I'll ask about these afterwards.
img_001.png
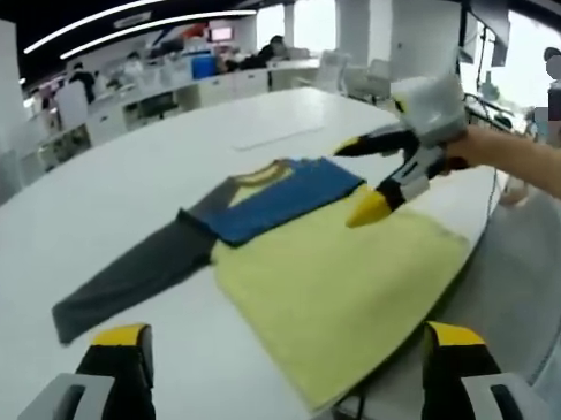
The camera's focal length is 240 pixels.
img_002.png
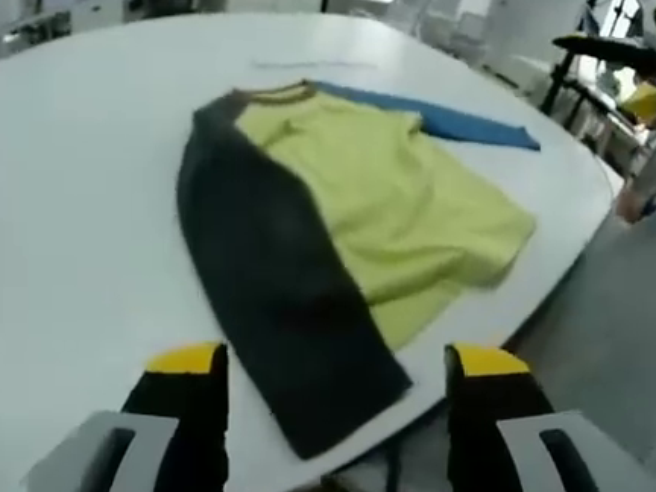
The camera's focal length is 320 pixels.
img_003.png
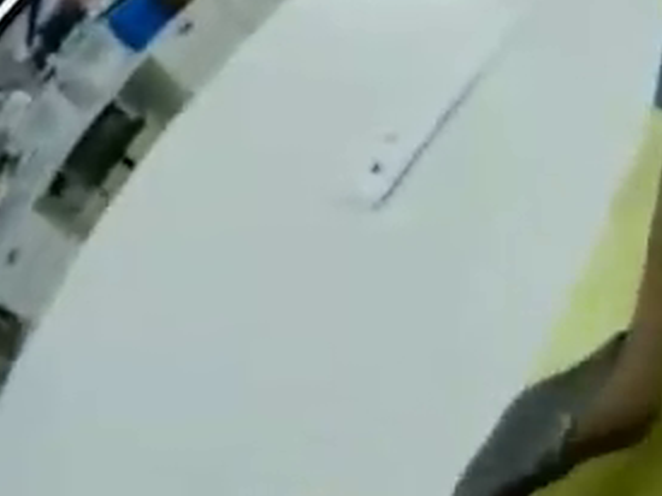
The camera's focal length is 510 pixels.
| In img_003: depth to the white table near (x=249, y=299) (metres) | 0.392 |
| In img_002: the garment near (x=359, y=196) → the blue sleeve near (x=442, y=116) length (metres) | 0.305 |
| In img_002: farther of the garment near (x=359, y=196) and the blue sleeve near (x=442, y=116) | blue sleeve |
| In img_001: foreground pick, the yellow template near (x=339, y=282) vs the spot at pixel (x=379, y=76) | yellow template near (x=339, y=282) |
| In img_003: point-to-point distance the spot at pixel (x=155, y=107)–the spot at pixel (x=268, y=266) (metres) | 2.476 |
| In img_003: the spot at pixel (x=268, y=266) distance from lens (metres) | 0.400 |
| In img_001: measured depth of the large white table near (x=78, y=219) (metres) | 0.446 |
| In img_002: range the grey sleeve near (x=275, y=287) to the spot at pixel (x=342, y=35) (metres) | 0.877 |
